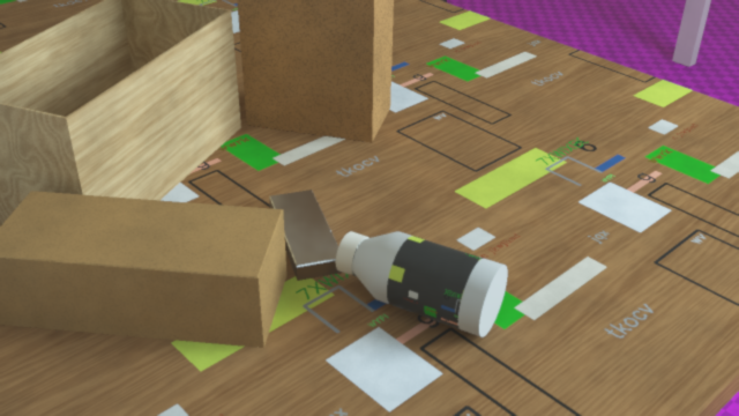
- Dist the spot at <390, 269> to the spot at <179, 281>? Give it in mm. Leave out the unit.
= 140
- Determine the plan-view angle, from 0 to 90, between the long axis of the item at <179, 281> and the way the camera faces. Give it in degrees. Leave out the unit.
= 84
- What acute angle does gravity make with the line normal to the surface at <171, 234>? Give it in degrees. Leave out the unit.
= 0
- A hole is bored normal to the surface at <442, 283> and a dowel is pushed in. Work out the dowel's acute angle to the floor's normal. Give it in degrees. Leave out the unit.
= 49
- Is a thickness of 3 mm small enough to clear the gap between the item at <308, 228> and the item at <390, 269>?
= yes
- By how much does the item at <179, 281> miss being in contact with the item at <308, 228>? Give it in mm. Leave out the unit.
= 6
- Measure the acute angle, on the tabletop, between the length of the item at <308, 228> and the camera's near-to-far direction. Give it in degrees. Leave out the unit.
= 18
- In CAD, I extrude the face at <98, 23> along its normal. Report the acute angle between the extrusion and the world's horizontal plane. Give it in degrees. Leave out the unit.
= 0
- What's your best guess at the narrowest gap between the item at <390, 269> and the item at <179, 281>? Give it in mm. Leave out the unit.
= 39
